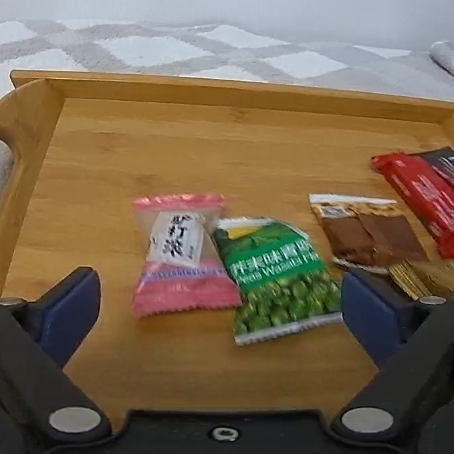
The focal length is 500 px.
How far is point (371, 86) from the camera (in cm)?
46.9
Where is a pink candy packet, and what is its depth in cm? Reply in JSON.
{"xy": [184, 275], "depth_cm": 20.9}
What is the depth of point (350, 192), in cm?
30.1
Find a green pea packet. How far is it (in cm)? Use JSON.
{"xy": [288, 289], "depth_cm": 20.8}
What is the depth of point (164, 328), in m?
0.21
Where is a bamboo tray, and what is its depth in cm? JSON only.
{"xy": [91, 142], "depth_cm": 31.1}
